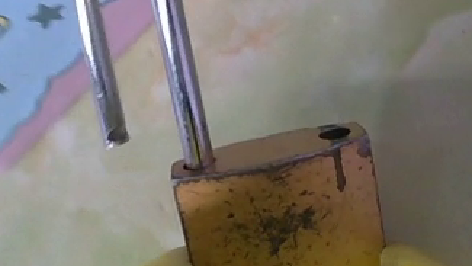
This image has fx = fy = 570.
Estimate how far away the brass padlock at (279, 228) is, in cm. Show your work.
Real span ≈ 2.8 cm
Edge pixels: (189, 250), (378, 206)
Span in the image = √((378 - 189)² + (250 - 206)²) = 194 px
Depth = focal length × real span / span in the image = 570 × 2.8 / 194 = 8.2 cm
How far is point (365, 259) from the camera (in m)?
0.083
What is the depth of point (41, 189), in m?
0.139
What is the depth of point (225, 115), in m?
0.117
